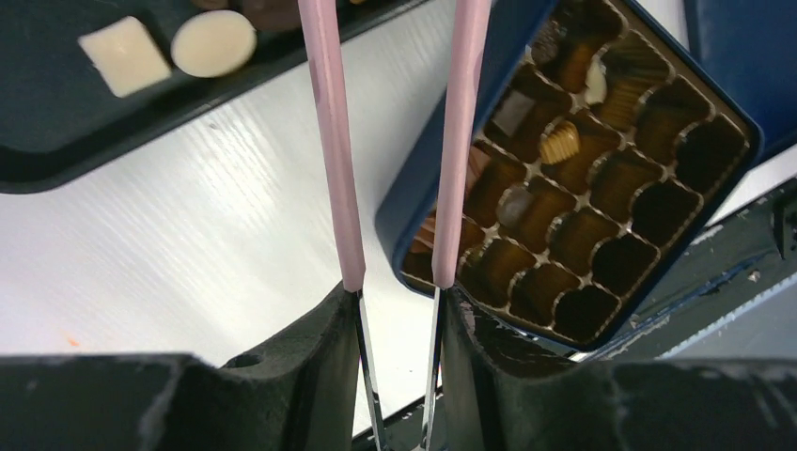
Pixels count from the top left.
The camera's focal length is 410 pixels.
If the black tray located at x=70, y=127 were picked up and set down at the blue box lid located at x=742, y=30, it would have traveled across the image to the right.
Sliding the blue box lid located at x=742, y=30 over to the black tray located at x=70, y=127 would move it in the image in this vertical direction: down.
